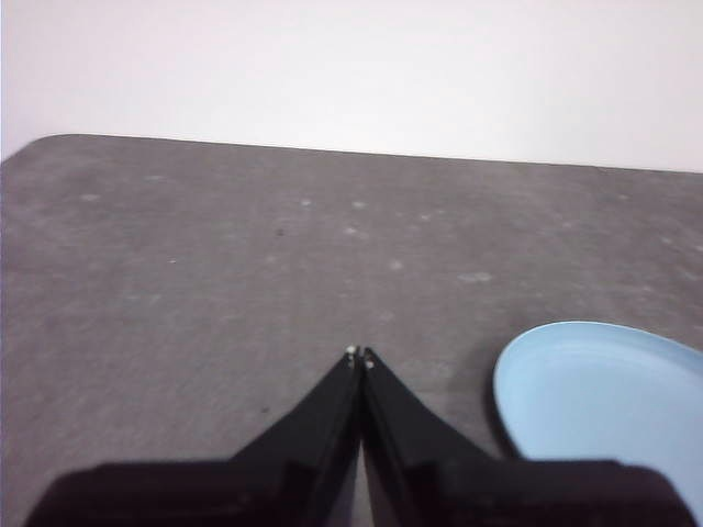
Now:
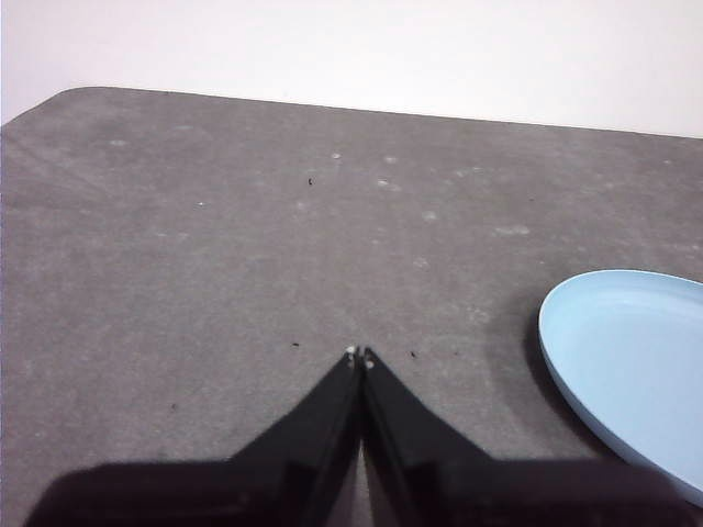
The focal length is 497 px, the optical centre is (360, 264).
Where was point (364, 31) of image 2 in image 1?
[331, 78]
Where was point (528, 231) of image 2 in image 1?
[490, 277]
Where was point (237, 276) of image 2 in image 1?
[209, 339]
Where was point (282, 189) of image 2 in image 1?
[254, 241]
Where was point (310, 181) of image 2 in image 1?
[280, 232]
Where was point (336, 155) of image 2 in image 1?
[306, 202]
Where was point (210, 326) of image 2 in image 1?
[182, 395]
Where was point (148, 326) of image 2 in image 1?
[122, 398]
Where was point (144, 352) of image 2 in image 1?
[118, 427]
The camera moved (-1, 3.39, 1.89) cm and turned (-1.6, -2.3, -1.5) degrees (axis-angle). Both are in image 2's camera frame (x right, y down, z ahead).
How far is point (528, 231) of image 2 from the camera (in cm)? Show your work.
Match in image 1: (490, 277)
Lens distortion: small
Without the rotation = (490, 277) rotated by (1.6, 2.3, 1.5) degrees = (511, 267)
Shift in y = 267 - 231 = 36 px
Pixels from centre = 267 - 264 = 3 px
Depth = (focal length × move down - pixels from centre × move ahead) / shift = (497 × 3.39 - 3 × 1.89) / 36 = (1684.83 - 5.67) / 36 = 1679.16 / 36 = 46.6 cm
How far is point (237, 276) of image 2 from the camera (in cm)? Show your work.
Match in image 1: (209, 339)
Lens distortion: small
Without the rotation = (209, 339) rotated by (1.6, 2.3, 1.5) degrees = (229, 320)
Shift in y = 320 - 276 = 44 px
Pixels from centre = 320 - 264 = 56 px
Depth = (focal length × move down - pixels from centre × move ahead) / shift = (497 × 3.39 - 56 × 1.89) / 44 = (1684.83 - 105.84) / 44 = 1578.99 / 44 = 35.9 cm
